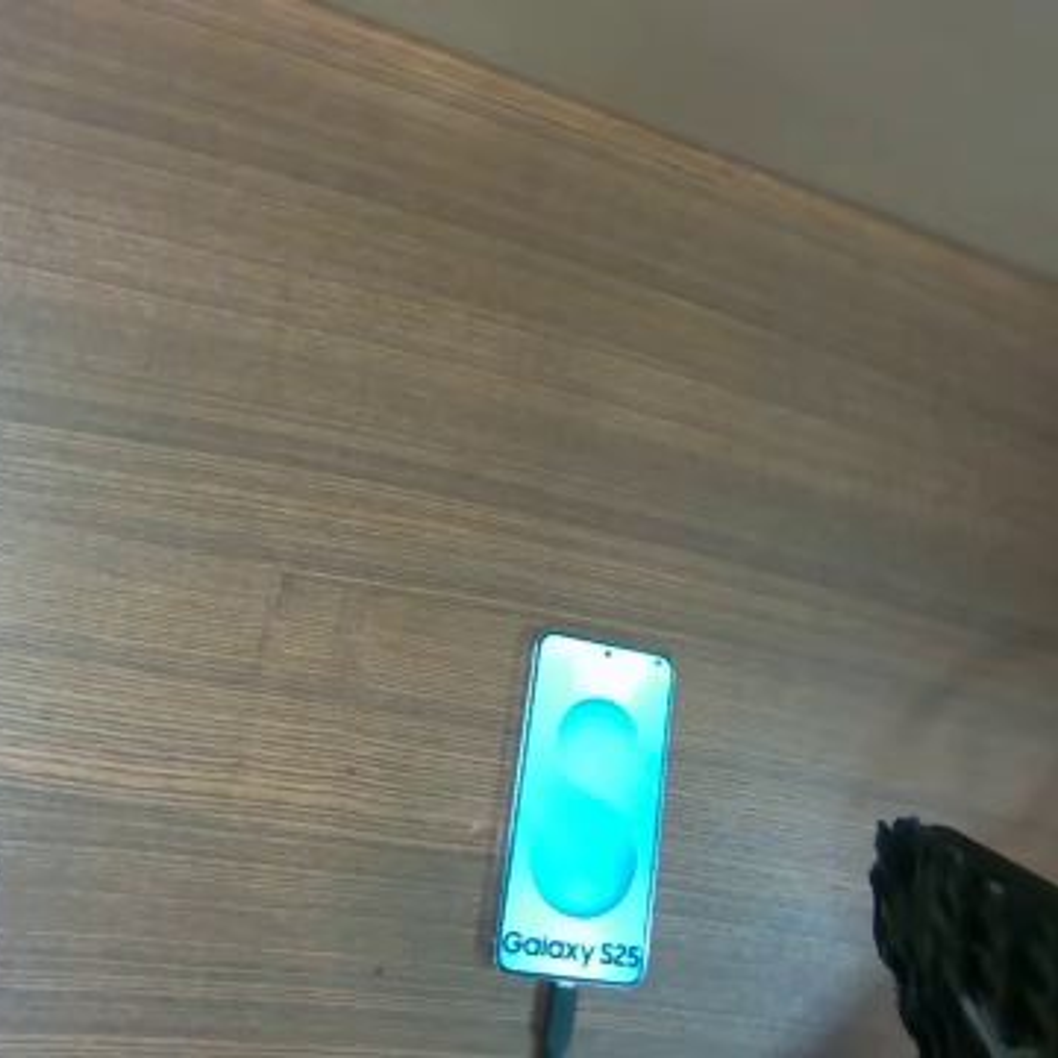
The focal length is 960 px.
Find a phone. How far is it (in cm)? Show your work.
Position in the image: (598, 724)
Endpoints: (569, 980), (602, 644)
Size in the image = √((602 − 569)² + (980 − 644)²) = 338 px
Real size ≈ 14.5 cm
Distance from the camera = focal length × real size ÷ size in the image = 960 × 14.5 ÷ 338 = 41.2 cm
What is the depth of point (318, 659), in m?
0.405
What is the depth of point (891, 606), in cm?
50.5
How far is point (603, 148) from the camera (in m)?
0.509
